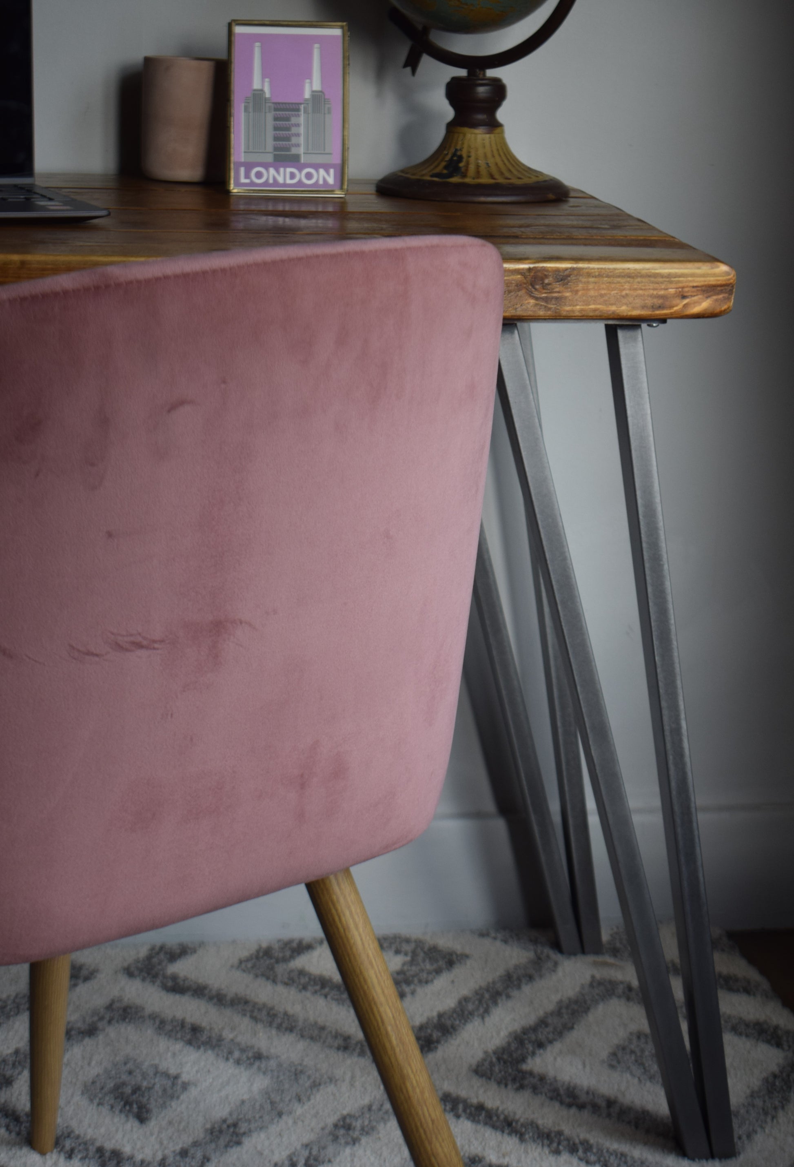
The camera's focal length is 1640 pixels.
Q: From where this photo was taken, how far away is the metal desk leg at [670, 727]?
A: 1.37 meters.
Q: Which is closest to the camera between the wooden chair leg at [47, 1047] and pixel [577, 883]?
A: The wooden chair leg at [47, 1047].
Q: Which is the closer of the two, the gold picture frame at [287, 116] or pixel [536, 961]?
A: The gold picture frame at [287, 116].
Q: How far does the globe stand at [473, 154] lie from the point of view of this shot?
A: 1.50 meters.
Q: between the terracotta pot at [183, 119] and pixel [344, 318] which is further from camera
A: The terracotta pot at [183, 119].
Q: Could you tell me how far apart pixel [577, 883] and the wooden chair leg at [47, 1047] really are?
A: 0.61 meters.
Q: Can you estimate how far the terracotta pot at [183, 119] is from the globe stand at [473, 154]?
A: 0.27 meters.
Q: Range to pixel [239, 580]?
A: 1.03 meters.
